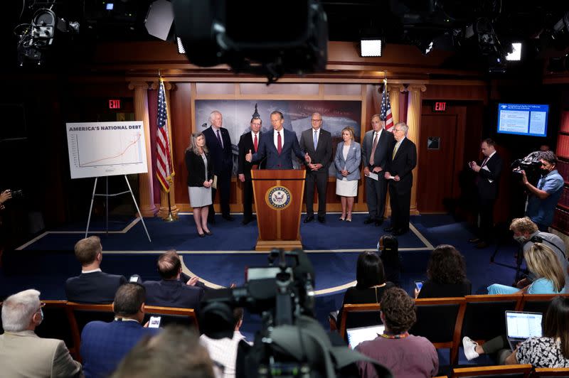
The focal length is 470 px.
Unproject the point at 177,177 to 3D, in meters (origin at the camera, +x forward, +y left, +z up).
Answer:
(8.80, 2.01, 0.22)

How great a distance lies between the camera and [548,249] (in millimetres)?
3617

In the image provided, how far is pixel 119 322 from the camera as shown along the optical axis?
8.89 ft

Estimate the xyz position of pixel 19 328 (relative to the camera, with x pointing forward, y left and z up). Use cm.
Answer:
(261, 147, -78)

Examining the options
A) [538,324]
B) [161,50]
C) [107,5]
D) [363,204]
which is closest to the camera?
[538,324]

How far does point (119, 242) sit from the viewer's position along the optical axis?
7039mm

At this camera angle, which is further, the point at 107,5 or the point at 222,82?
the point at 222,82

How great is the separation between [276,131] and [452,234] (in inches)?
128

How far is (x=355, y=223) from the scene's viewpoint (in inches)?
318

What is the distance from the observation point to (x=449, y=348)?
12.6 feet

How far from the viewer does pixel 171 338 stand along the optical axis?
1.10 m

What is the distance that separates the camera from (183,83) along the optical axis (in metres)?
8.48

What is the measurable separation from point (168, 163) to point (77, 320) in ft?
15.9

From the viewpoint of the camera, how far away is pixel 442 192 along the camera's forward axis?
8969 millimetres

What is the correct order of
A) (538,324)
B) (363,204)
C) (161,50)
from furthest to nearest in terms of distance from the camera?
(363,204), (161,50), (538,324)

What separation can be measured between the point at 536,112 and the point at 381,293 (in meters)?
4.92

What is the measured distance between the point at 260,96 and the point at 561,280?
6.05 meters

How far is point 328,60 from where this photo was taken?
24.7 feet

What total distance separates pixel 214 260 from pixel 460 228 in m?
4.22

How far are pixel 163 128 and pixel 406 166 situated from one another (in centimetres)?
404

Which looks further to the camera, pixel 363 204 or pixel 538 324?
pixel 363 204

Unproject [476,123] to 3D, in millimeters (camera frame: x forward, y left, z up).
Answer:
(8453, -3452, 1172)

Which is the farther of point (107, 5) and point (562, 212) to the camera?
point (562, 212)
